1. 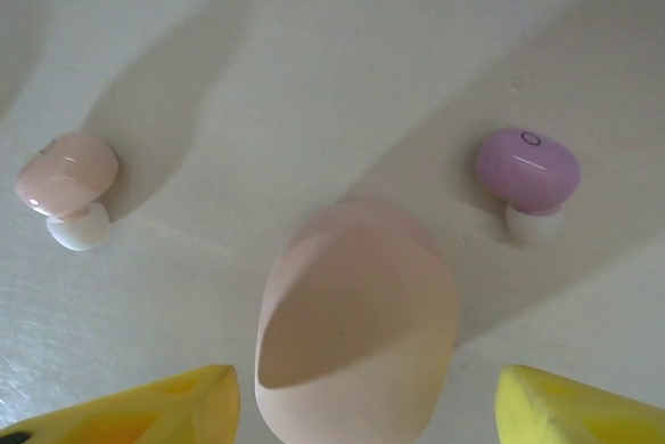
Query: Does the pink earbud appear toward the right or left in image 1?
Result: left
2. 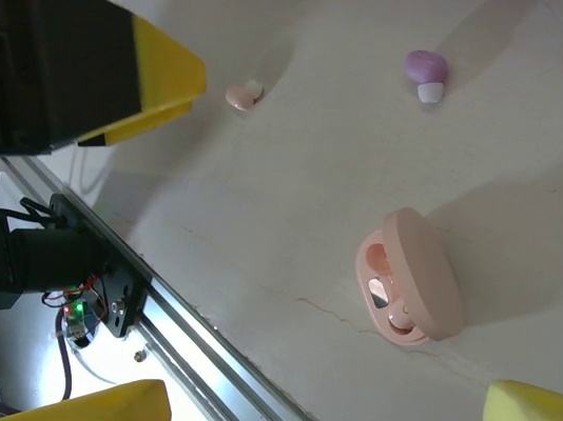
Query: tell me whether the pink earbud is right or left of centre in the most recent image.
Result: right
